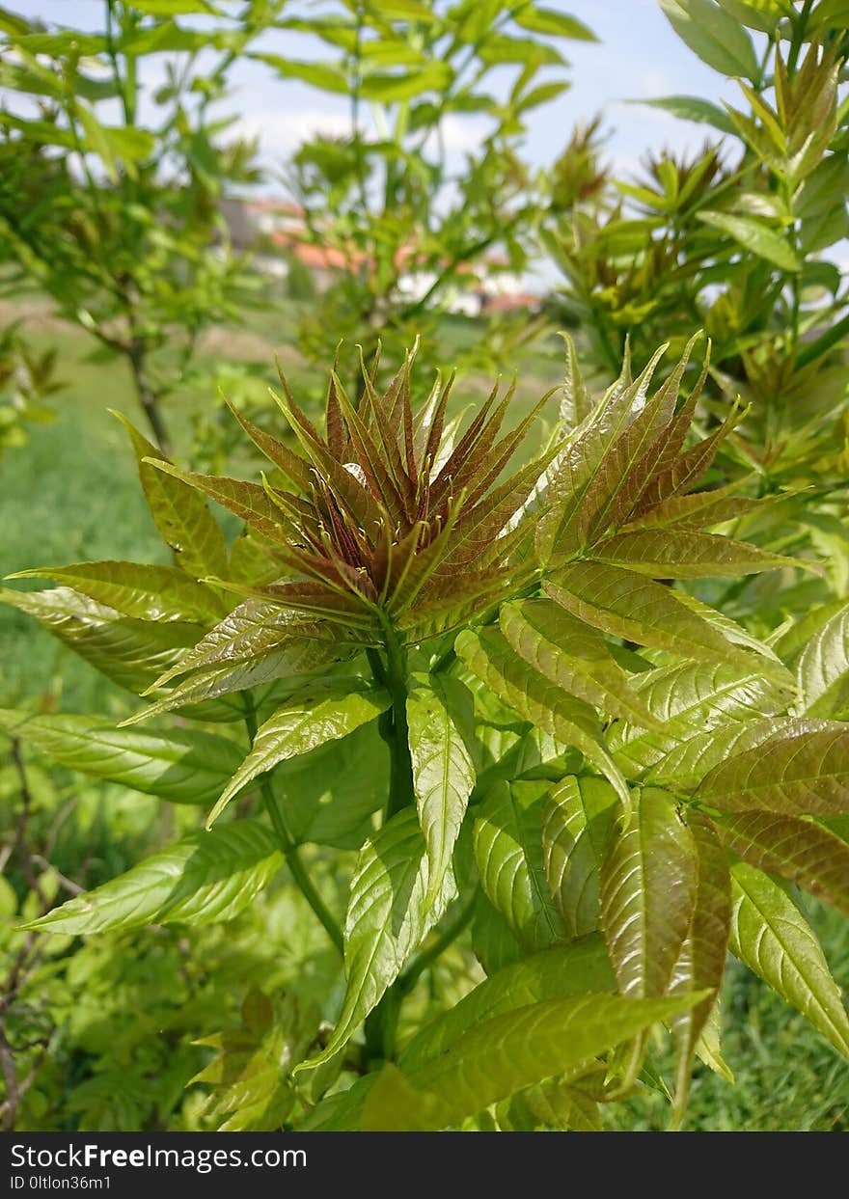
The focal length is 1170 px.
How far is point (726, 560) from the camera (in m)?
0.328
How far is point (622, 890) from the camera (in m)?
0.317
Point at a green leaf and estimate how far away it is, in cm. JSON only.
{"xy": [531, 1049], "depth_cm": 30.3}
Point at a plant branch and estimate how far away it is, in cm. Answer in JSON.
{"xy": [292, 852], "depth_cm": 45.0}
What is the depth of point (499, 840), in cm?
35.9
